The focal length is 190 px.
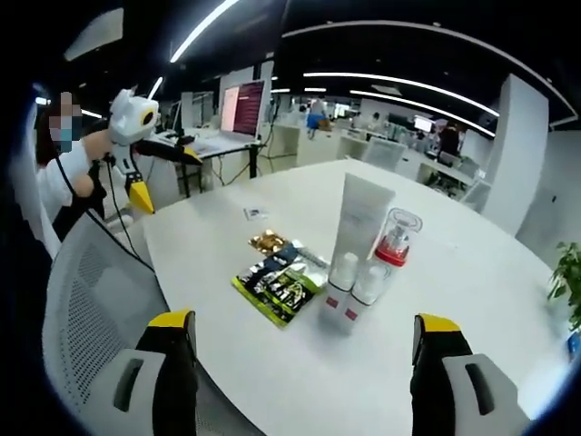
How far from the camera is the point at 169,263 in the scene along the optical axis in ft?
0.992

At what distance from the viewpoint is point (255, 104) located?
59.0 centimetres

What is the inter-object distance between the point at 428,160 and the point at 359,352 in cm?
279.0

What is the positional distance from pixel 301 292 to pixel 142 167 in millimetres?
1926

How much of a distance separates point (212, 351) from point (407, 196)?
0.812 metres

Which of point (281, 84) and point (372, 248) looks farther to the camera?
point (281, 84)

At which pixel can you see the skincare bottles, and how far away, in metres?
(368, 283), 0.179 metres

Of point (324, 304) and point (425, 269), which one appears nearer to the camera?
point (324, 304)

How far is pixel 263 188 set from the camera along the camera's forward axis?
0.619 metres

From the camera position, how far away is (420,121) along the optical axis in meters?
3.626

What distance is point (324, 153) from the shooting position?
2.682 metres

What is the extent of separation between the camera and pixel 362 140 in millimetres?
2388

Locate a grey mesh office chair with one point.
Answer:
[95, 300]

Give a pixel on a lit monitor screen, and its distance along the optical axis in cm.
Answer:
(243, 106), 64.0 cm

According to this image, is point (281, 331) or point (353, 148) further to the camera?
point (353, 148)

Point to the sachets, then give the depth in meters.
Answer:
[280,283], 0.298 meters

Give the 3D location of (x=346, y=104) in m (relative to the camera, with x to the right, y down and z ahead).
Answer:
(1.269, -3.432, 4.480)

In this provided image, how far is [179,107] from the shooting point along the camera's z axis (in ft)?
3.279

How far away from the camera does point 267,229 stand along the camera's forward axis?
42.8 cm

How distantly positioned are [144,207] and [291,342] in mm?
254

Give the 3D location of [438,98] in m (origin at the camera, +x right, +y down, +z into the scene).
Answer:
(3.509, -3.266, 3.103)
